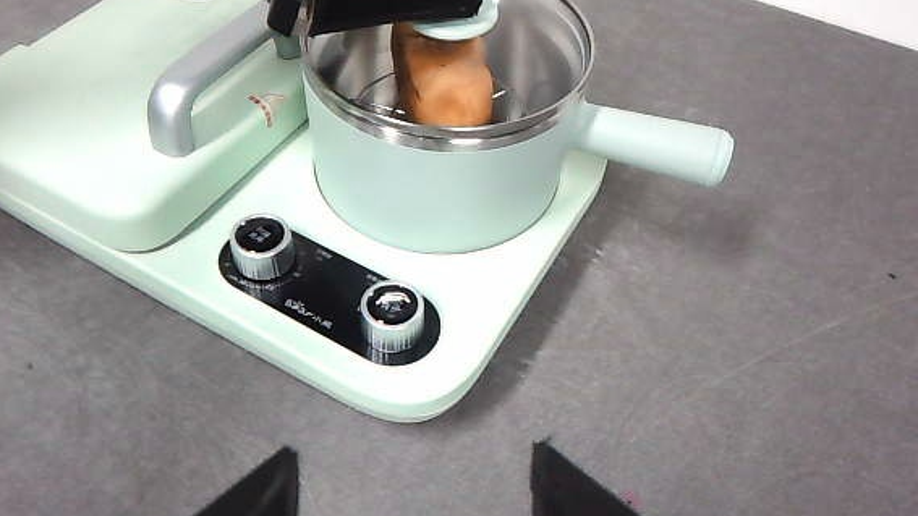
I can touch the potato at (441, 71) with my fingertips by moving 1.5 centimetres right, 4.2 centimetres up and 30.5 centimetres forward.
